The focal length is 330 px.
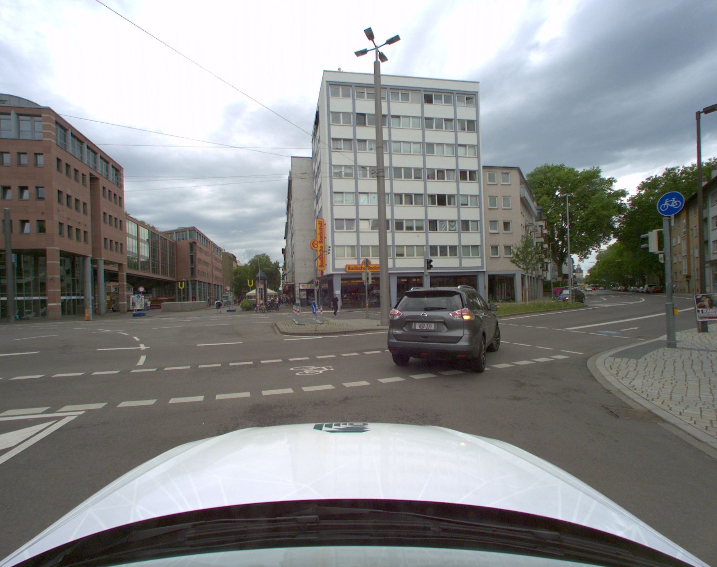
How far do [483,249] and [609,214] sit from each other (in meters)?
47.9

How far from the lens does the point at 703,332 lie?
37.2 feet

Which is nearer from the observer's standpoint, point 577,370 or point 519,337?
point 577,370

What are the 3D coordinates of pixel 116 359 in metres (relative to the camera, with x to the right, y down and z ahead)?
(-6.23, 1.93, 8.08)

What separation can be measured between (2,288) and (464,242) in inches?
1971

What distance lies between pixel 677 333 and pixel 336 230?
27.8m

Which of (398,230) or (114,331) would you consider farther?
(398,230)

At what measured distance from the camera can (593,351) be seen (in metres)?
9.00

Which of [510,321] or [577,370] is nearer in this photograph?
[577,370]

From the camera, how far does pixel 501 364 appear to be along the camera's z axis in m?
7.31

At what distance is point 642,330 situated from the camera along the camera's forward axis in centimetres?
1300

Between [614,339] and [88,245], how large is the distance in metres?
46.5

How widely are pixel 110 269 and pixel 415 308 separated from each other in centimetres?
6075

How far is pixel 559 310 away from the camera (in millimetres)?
22668

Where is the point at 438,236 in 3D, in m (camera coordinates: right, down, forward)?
(8.71, -5.02, 37.68)

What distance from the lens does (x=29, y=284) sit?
1237 inches

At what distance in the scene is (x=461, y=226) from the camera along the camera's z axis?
3845cm

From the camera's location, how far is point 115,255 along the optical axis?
138 feet

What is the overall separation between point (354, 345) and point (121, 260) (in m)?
46.4

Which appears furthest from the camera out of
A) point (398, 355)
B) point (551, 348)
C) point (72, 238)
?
point (72, 238)

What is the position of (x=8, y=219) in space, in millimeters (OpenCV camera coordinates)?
(-31390, -5611, 28022)

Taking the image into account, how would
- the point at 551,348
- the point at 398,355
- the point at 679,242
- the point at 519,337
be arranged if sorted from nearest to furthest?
the point at 398,355 < the point at 551,348 < the point at 519,337 < the point at 679,242

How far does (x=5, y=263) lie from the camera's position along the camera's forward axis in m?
30.4
